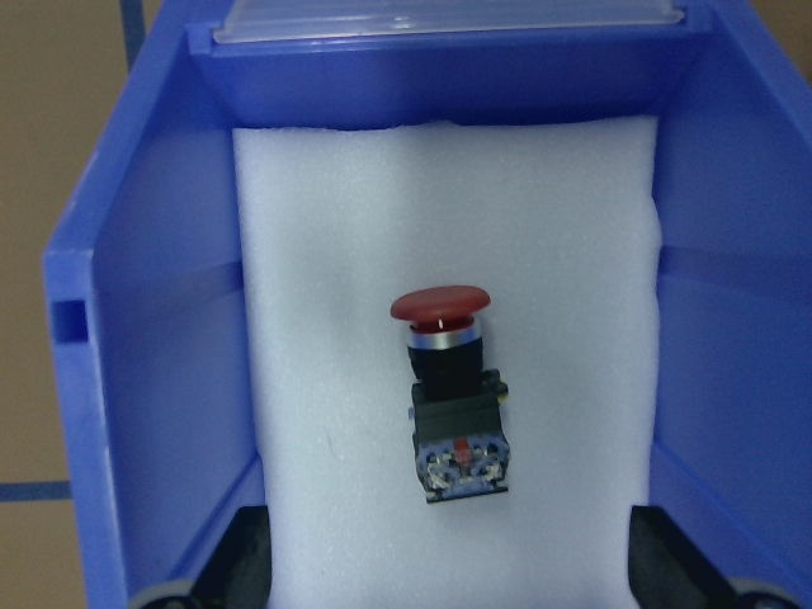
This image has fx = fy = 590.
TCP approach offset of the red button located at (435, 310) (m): 0.06
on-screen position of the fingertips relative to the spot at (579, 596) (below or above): above
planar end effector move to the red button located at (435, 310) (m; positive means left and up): +0.00, +0.05
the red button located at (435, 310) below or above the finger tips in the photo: above
